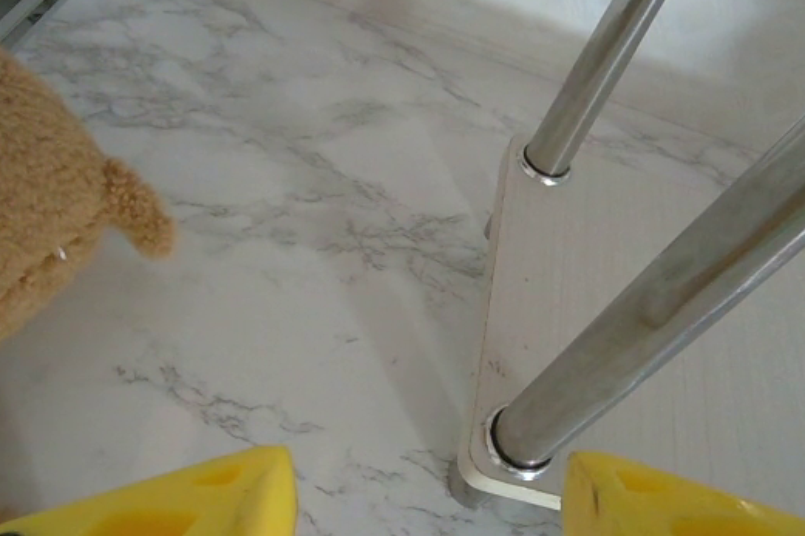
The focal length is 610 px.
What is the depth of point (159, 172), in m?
0.34
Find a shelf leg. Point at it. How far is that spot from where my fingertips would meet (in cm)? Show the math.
Where the fingertips would meet: at (432, 480), depth: about 9.5 cm
Shelf leg: at (615, 33), depth: about 25.6 cm
Forward = object depth - fingertip depth = 25.6 - 9.5 = 16.1 cm
Right of the fingertips: about 8.0 cm
Down from the fingertips: about -14.0 cm
Straight-line distance = sqrt(forward^2 + right^2 + down^2) = sqrt(16.1^2 + 8.0^2 + (-14.0)^2) = 22.8 cm
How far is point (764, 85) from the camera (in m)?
0.46
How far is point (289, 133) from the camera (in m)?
0.38
